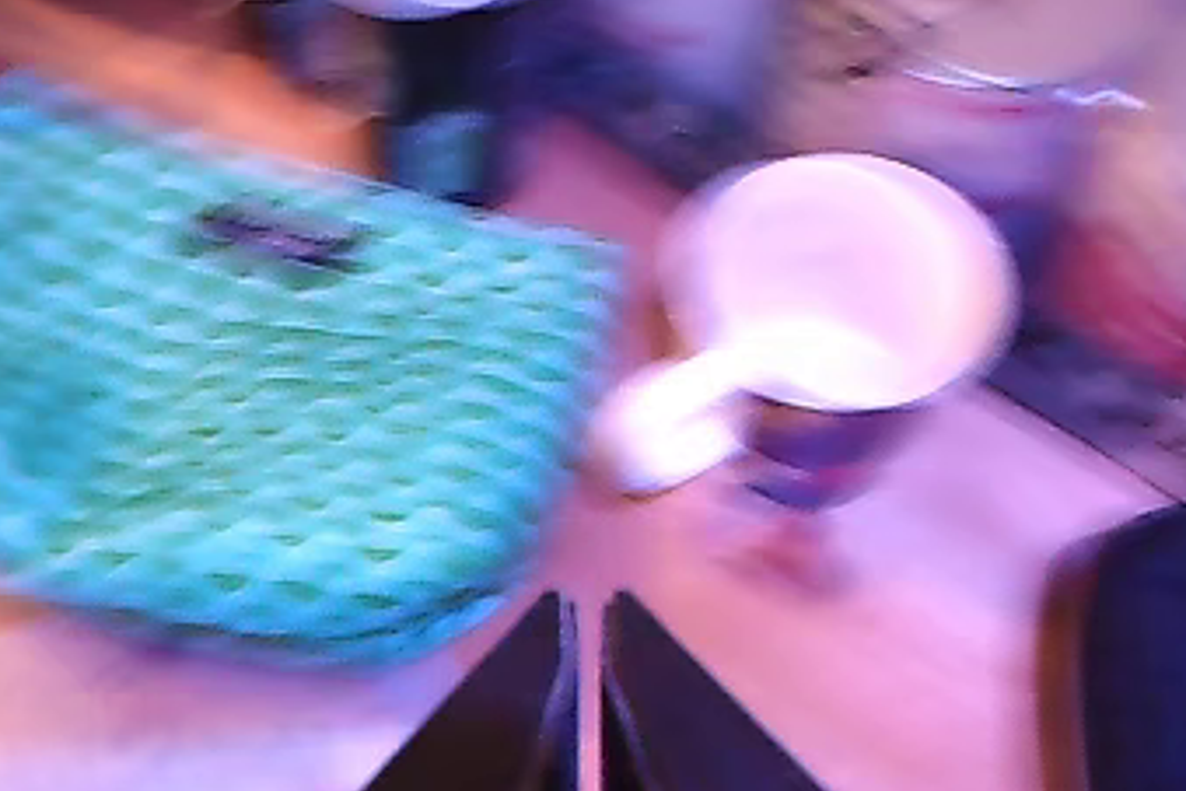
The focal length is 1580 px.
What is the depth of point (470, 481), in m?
0.424
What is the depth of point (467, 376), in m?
0.454
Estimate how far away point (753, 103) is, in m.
0.500
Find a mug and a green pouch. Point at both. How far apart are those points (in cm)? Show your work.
Mug: at (837, 285), depth ≈ 43.2 cm
Green pouch: at (201, 390), depth ≈ 46.6 cm
Offset across the image ≈ 18.4 cm
Depth offset = 46.6 - 43.2 = 3.4 cm
Total distance = √(offset across the image² + depth offset²) = √(18.4² + 3.4²) = 18.7 cm
